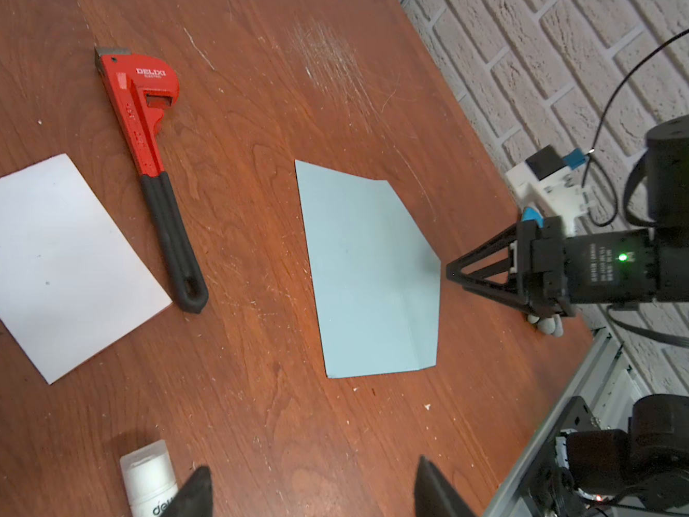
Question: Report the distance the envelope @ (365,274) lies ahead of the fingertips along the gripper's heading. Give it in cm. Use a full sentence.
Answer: For the fingertips to be even with the envelope @ (365,274), the arm must advance 27.8 cm.

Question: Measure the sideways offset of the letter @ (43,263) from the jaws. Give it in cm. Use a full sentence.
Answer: The side offset from the fingertips to the letter @ (43,263) works out to 17.6 cm left.

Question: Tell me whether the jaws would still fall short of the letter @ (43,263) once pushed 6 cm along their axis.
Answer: yes

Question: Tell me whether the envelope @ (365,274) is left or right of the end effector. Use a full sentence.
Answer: Aligning the TCP with the envelope @ (365,274) requires a shift to the right.

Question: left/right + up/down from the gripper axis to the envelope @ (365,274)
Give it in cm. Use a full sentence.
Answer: To center the envelope @ (365,274) on the tool axis, the gripper moves 5.7 cm right and 7.6 cm down.

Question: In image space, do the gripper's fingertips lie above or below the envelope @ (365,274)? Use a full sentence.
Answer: In the photo, the gripper's fingertips are below the envelope @ (365,274).

